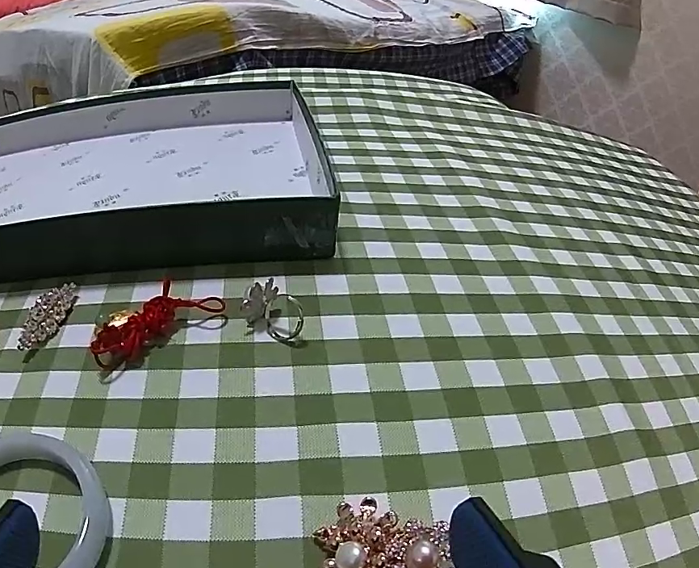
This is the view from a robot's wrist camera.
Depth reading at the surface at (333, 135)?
392 mm
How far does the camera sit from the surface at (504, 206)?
324 mm
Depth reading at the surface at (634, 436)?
183 mm
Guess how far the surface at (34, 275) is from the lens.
222 mm
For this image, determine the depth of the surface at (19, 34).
678 mm
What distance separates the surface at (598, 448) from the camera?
176 mm
